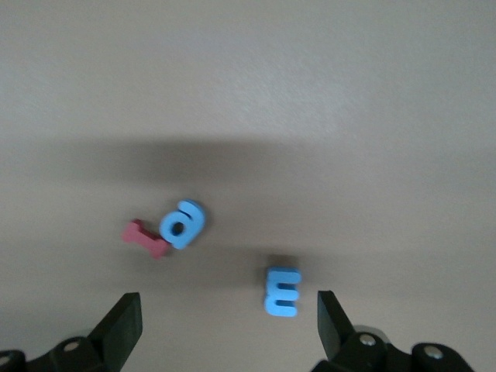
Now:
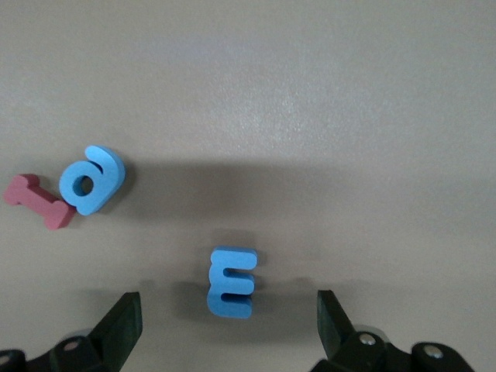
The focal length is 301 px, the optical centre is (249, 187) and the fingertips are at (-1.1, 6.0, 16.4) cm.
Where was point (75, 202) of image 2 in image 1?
[171, 240]
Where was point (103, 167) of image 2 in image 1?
[191, 215]
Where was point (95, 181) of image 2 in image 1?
[185, 225]
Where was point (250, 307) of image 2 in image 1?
[296, 308]
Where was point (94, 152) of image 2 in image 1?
[184, 205]
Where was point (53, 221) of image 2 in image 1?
[155, 253]
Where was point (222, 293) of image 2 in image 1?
[276, 299]
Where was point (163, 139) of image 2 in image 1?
[231, 194]
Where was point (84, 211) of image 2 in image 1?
[177, 246]
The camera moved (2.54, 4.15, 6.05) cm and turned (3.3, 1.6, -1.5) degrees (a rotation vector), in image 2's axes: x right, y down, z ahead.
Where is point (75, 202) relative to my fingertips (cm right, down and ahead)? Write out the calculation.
Same point in image 1: (171, 240)
Lens distortion: small
With the camera's turn undone = (171, 240) rotated by (-3.3, -1.6, 1.5) degrees = (159, 256)
Parallax in x = 159 - 75 = 84 px
Pixels from centre = 159 - 249 = -90 px
Depth = (focal length * move right - pixels from centre * move ahead) / parallax = (301 * 2.54 - (-90) * 6.05) / 84 = (764.54 - (-544.5)) / 84 = 1309.04 / 84 = 15.6 cm
Right of the camera = (x - centre x) * depth / focal length = (75 - 249) * 15.6 / 301 = -9.0 cm
Down from the camera = (y - centre y) * depth / focal length = (202 - 187) * 15.6 / 301 = 0.8 cm
From the fingertips = (right, down, depth) - fingertips = (-9.0, 0.8, 15.6) - (-1.1, 6.0, 16.4) = (-7.9, -5.2, -0.8) cm
Between the fingers? no
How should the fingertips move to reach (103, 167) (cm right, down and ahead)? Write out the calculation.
Same point in image 1: (191, 215)
Lens distortion: small
With the camera's turn undone = (191, 215) rotated by (-3.3, -1.6, 1.5) degrees = (181, 231)
Parallax in x = 181 - 103 = 78 px
Pixels from centre = 181 - 249 = -68 px
Depth = (focal length * move right - pixels from centre * move ahead) / parallax = (301 * 2.54 - (-68) * 6.05) / 78 = (764.54 - (-411.4)) / 78 = 1175.94 / 78 = 15.1 cm
Right of the camera = (x - centre x) * depth / focal length = (103 - 249) * 15.1 / 301 = -7.3 cm
Down from the camera = (y - centre y) * depth / focal length = (167 - 187) * 15.1 / 301 = -1.0 cm
From the fingertips = (right, down, depth) - fingertips = (-7.3, -1.0, 15.1) - (-1.1, 6.0, 16.4) = (-6.2, -7.0, -1.3) cm
Between the fingers? no
